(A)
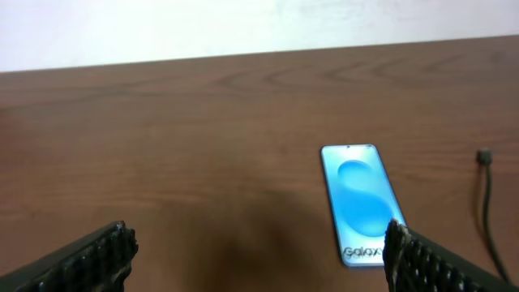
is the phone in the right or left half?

right

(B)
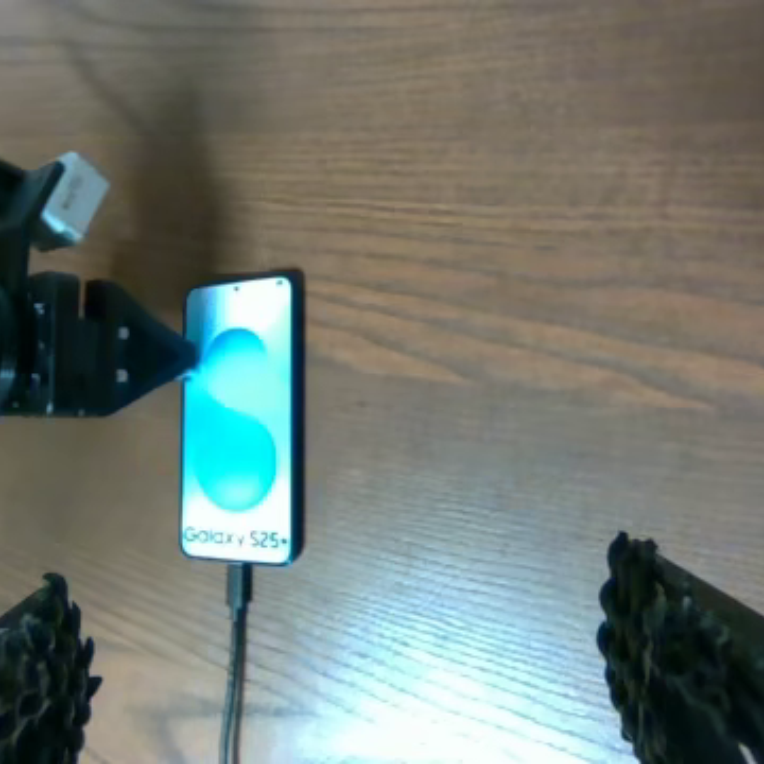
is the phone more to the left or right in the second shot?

left

